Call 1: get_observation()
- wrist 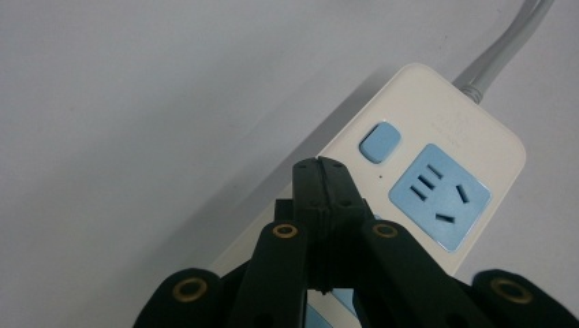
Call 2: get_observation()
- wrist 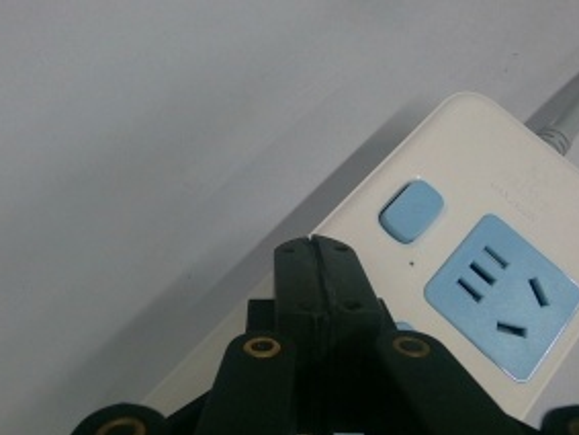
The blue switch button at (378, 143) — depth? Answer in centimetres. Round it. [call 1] It's 13 cm away.
